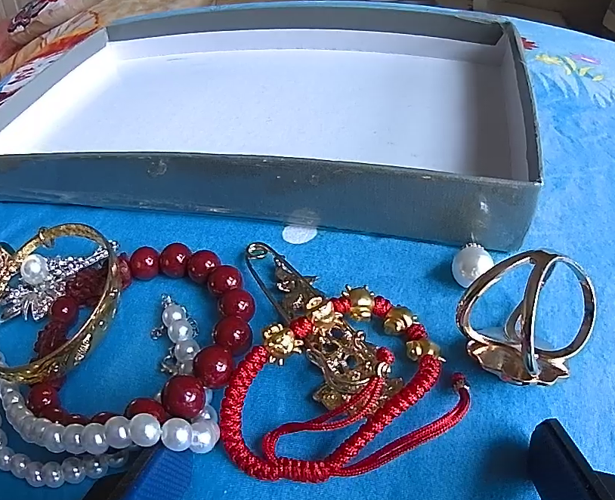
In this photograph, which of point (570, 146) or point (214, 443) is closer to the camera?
point (214, 443)

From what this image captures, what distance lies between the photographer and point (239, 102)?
24.3 centimetres

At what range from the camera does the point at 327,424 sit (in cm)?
10.8

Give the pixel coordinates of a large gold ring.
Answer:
(526, 323)

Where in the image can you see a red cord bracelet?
(233, 411)

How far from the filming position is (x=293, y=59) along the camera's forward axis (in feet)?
0.906

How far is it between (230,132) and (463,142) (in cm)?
10.9

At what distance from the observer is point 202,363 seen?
0.389 feet

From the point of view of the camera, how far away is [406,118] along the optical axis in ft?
0.709

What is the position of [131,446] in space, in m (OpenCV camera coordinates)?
(-0.049, 0.051, 0.111)

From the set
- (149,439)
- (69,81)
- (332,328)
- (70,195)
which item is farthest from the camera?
(69,81)

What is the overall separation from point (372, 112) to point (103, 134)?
0.146 metres

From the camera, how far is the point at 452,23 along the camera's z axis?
251 millimetres

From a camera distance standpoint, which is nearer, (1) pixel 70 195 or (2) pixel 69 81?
(1) pixel 70 195

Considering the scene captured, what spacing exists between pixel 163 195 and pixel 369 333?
97 mm

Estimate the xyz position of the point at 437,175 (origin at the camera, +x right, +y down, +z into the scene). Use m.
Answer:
(0.039, -0.023, 0.137)

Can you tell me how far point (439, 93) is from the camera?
232 mm

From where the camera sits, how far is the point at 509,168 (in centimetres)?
18.2

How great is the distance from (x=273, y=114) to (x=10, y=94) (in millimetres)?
284
